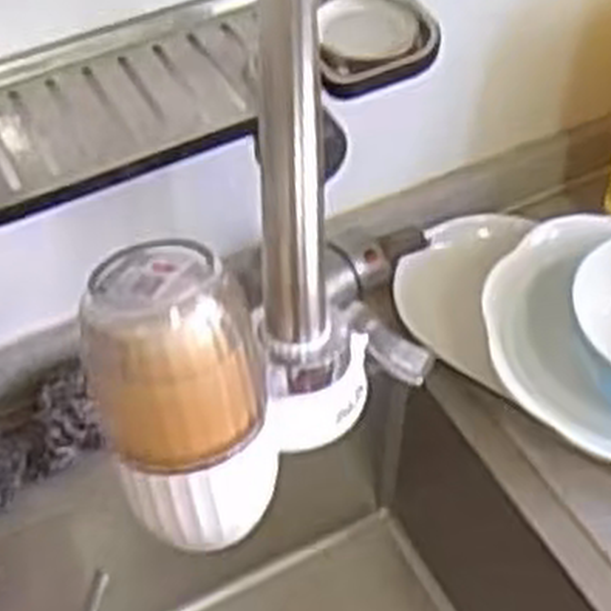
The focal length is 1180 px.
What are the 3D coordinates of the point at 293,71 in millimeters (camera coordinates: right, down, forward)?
(-5, -87, 434)

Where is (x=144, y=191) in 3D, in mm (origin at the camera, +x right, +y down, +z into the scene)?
(-97, -69, 712)

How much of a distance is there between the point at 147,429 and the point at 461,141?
49.6cm

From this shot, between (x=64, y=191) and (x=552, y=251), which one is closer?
(x=64, y=191)

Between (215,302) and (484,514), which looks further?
(484,514)

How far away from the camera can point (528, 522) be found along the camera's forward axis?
2.340ft

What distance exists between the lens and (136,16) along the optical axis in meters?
0.631

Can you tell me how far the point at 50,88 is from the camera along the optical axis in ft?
1.975

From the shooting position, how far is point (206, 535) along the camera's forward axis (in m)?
0.418

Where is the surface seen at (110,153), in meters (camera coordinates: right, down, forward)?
(-0.094, -0.073, 0.567)

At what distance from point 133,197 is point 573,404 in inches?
11.69

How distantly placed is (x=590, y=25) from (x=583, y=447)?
0.298 m

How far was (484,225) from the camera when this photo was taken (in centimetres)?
79.7

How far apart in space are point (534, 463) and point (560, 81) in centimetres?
27.9

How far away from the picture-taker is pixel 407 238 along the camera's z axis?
75.9 cm

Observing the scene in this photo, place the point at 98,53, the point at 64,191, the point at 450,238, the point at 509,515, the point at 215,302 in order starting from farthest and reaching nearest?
the point at 450,238 → the point at 509,515 → the point at 98,53 → the point at 64,191 → the point at 215,302

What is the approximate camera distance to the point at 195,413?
0.393m

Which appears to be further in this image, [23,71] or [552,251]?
[552,251]

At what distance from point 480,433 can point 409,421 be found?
0.076 m

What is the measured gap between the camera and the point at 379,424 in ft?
2.772

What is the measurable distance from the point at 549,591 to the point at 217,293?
0.397 meters

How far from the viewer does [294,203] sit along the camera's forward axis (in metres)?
0.432

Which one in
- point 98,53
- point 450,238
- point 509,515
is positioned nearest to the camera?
point 98,53
